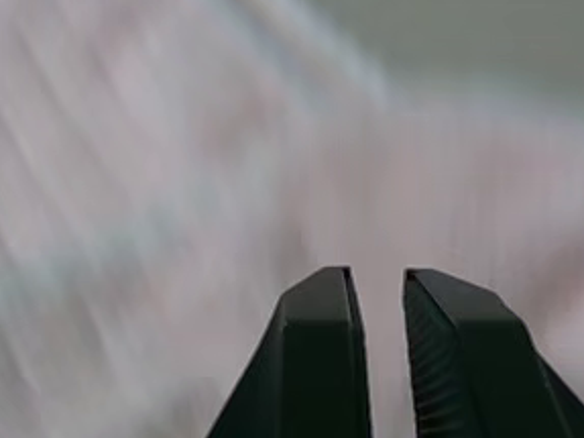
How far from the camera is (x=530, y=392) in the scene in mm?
71

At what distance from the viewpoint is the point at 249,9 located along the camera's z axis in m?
0.218

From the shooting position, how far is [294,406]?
6.9cm

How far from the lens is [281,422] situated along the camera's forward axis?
2.68 inches
